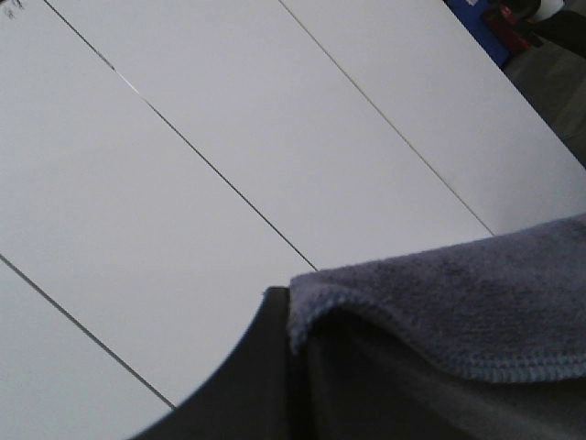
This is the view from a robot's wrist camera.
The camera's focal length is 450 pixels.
[request] How far is the spot at [70, 157] from where the picture was taken? In centimeters, please. Answer in JSON.
[reply] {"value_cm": 80.9}
[request] Tell me how far into the scene the spot at [79, 343] sits, measured from the camera. In centimeters, please. Answer in JSON.
[reply] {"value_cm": 77.8}
[request] Along the viewing direction, how far away is the spot at [510, 137]? In centimeters, please. Answer in JSON.
[reply] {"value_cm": 118.9}
[request] Estimate how far from the lens the spot at [333, 104] is. In centimeters, please. Answer in JSON.
[reply] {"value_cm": 101.6}
[request] What's the distance from my viewpoint to the spot at [466, 147]? In centimeters, please. Answer in JSON.
[reply] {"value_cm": 113.9}
[request] Depth to the spot at [341, 341], please. In centimeters, please. Answer in JSON.
[reply] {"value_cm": 8.8}
